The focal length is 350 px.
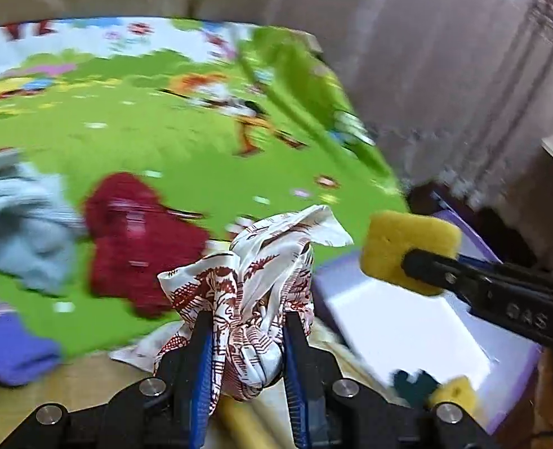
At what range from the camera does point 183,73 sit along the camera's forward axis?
0.562m

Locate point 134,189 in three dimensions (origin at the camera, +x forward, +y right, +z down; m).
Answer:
(0.263, -0.114, -0.028)

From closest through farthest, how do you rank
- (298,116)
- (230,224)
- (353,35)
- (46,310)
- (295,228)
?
(295,228), (46,310), (230,224), (298,116), (353,35)

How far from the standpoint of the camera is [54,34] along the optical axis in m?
0.490

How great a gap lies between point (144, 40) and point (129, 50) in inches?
1.71

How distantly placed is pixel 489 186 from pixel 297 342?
1.888 meters

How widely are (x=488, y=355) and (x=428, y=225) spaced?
40.9 cm

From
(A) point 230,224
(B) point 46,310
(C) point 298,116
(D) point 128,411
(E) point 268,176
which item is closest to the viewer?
(D) point 128,411

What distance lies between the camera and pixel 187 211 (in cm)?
32.8

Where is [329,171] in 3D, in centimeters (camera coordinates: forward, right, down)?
(46.0, 7.2, -7.1)

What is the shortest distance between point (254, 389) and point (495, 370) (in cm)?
50.3

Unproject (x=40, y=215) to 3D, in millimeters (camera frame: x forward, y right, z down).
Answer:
(207, -167, -7)

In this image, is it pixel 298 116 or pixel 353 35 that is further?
pixel 353 35

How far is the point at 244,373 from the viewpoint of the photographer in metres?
0.100

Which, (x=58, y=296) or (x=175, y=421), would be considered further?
(x=58, y=296)

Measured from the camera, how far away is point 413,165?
1.289 meters

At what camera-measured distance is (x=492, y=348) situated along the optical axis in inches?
17.73

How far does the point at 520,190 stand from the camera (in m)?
1.566

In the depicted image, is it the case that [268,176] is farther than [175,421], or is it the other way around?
[268,176]

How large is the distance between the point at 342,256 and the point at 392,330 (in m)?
0.172

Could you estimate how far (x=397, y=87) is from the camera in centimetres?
92.7

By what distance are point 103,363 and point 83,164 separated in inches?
9.58

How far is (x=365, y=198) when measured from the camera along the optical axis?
17.34 inches
